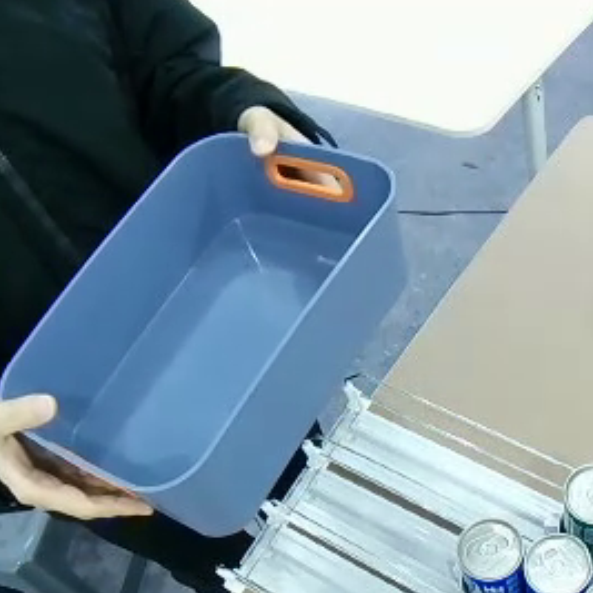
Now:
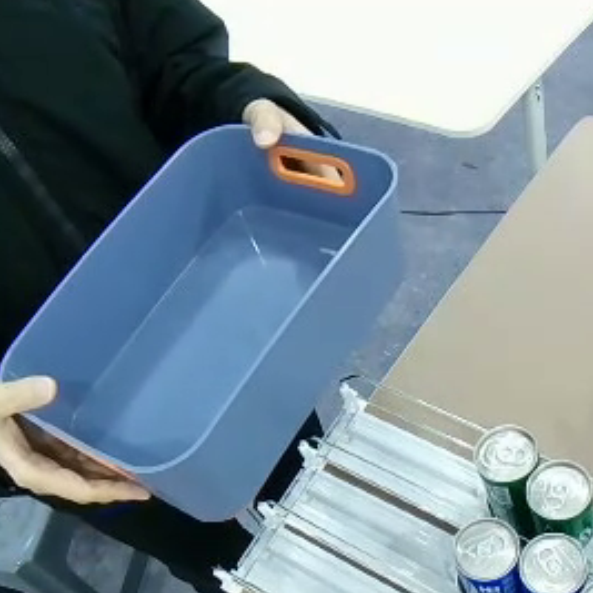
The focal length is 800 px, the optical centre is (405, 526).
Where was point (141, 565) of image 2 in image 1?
[140, 566]
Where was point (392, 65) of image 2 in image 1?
[393, 65]
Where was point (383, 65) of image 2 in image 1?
[384, 65]
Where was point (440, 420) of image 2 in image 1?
[442, 421]
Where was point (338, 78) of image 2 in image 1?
[339, 78]
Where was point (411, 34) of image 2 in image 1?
[413, 34]
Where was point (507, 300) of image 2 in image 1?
[509, 301]
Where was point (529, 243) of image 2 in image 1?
[531, 243]
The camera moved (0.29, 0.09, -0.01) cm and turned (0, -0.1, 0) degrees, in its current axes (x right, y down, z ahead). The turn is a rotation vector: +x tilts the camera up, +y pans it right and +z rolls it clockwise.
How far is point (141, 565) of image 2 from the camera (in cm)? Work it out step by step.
Match in image 1: (140, 566)
Lens distortion: too large to triangulate
Depth by eye ≈ 180.2 cm
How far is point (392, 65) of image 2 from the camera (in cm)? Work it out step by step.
Match in image 1: (393, 65)
Lens distortion: too large to triangulate
Depth by eye ≈ 107.1 cm
